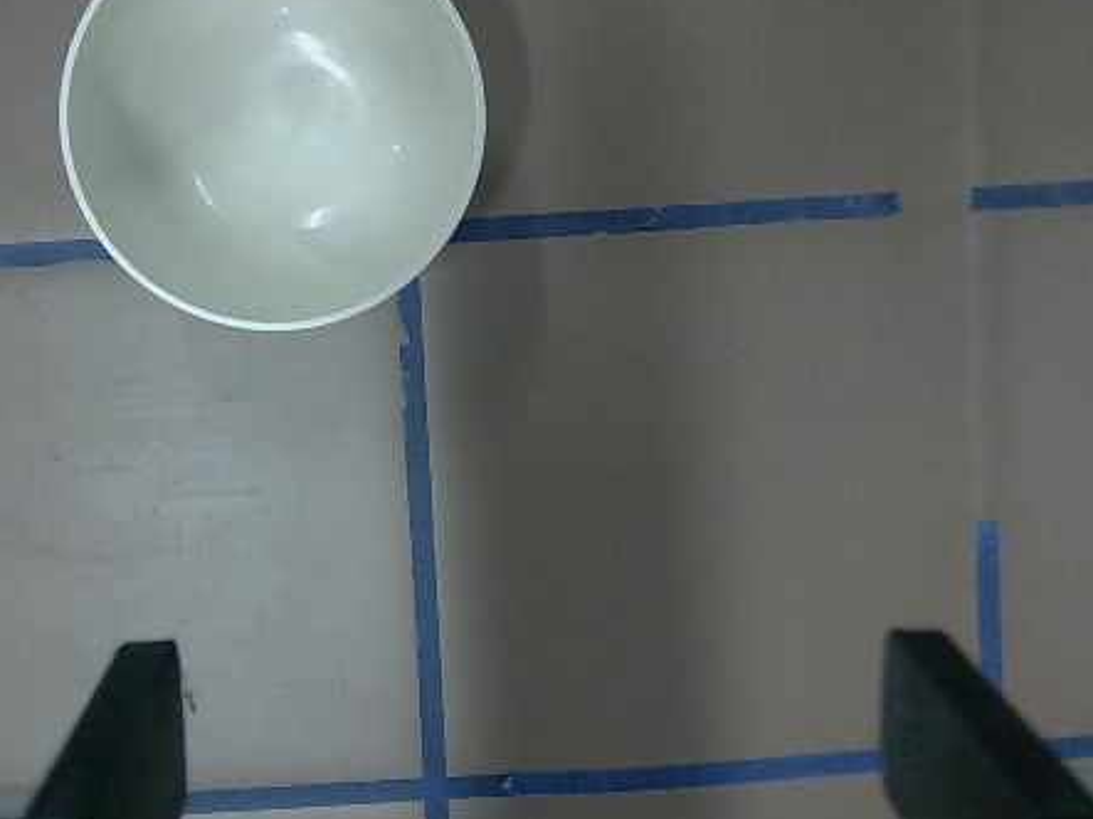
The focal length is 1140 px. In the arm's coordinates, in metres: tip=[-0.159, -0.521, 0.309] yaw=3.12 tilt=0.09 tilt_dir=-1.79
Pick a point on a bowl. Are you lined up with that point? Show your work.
Bowl: at (272, 90)
Spot straight below the gripper: (460, 364)
Error right in the image ≈ -0.075 m
Error up in the image ≈ 0.115 m
Image right, in the arm's axes = (cos(yaw), sin(yaw)) = (cos(3.12), sin(3.12)) = (-1.000, 0.022)
Image up, in the arm's axes = (-sin(yaw), cos(yaw)) = (-0.022, -1.000)
Move = error right · image right + error up · image up = -0.075 · (-1.000, 0.022) + 0.115 · (-0.022, -1.000) = (0.072, -0.117) m
Target = tip + move = (-0.159, -0.521) + (0.072, -0.117) = (-0.087, -0.638) m
Distance to move = √(0.072² + (-0.117)²) = 0.137 m
Lined up (within 0.02 m)? 0.137 ≥ 0.02, so no
